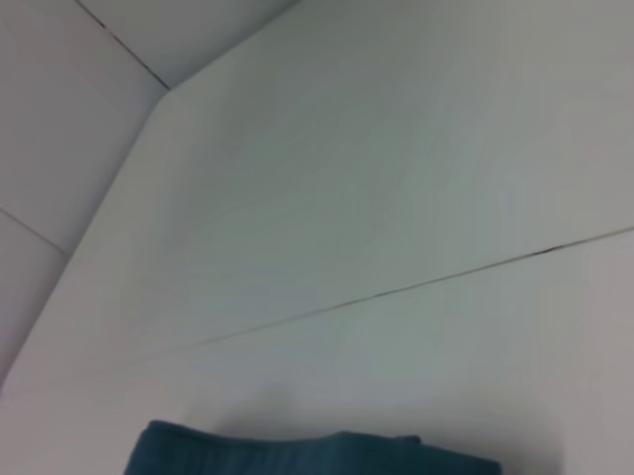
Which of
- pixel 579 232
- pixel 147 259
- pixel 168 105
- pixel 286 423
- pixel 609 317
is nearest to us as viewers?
pixel 609 317

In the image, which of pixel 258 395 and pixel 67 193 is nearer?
pixel 258 395

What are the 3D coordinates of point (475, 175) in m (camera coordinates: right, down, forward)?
(0.105, -0.044, 0.415)

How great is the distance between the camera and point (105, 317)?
0.68 metres

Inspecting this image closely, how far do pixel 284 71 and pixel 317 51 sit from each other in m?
0.06

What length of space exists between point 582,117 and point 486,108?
0.08m

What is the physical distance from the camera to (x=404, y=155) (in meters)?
0.48

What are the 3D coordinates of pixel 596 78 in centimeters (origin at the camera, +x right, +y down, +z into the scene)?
(17.9, -10.5, 39.5)

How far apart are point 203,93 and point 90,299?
37.5 centimetres

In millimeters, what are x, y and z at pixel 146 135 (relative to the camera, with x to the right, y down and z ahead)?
(-295, -176, 1009)

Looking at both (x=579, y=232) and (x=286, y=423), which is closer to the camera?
(x=579, y=232)

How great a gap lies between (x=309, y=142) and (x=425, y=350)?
314 millimetres

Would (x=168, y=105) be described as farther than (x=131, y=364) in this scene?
Yes

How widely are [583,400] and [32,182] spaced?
824 mm

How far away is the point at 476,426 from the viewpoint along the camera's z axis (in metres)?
0.30

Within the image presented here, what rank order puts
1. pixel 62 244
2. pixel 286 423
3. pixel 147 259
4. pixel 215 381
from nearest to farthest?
pixel 286 423
pixel 215 381
pixel 147 259
pixel 62 244

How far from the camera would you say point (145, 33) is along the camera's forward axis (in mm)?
1004

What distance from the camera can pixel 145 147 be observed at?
3.185 feet

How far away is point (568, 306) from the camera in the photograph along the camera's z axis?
1.012 feet

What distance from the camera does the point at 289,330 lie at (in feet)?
1.46

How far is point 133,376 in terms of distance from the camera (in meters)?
0.56

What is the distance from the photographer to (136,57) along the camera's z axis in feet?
3.45

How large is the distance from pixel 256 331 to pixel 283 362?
54 mm
